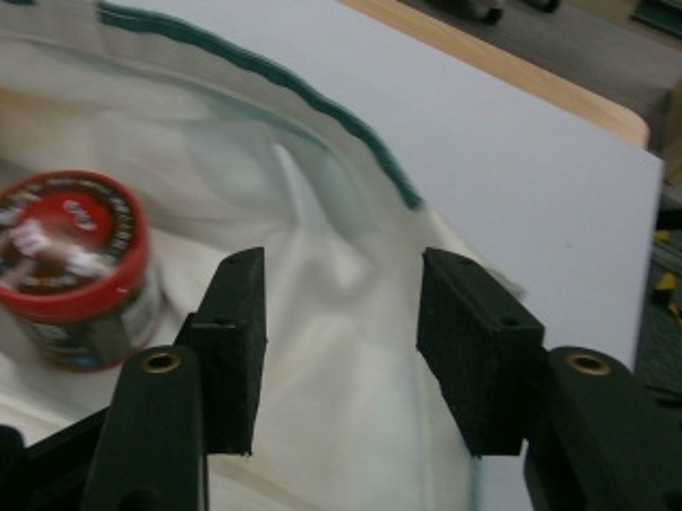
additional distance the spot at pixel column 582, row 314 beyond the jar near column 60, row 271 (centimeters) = 14.2
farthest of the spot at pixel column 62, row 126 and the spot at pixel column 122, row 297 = spot at pixel column 62, row 126
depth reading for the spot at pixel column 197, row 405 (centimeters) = 5.8
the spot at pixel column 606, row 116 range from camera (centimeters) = 47.8
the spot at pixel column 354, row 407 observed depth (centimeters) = 22.8
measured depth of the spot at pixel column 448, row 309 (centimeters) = 8.7
